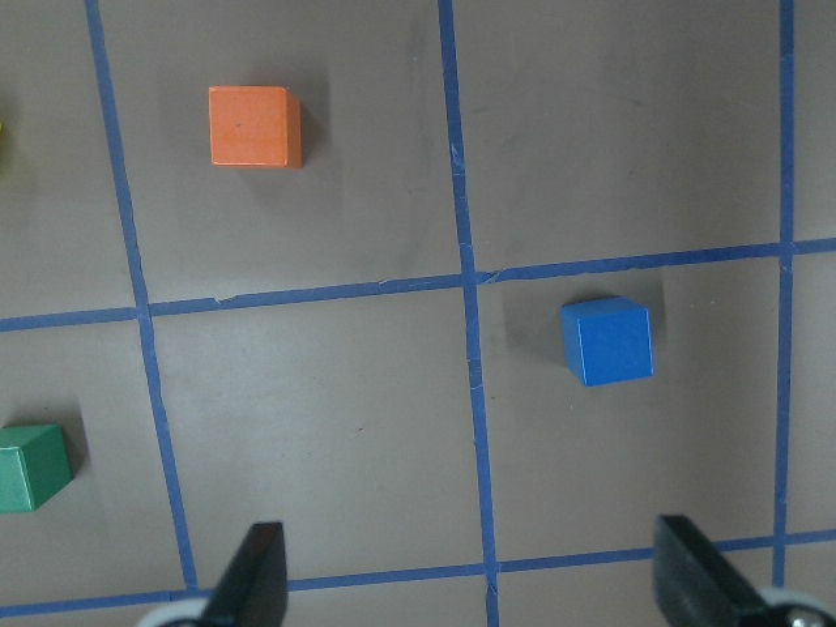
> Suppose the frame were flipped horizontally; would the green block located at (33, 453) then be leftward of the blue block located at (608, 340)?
No.
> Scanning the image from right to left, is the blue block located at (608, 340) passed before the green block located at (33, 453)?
Yes.
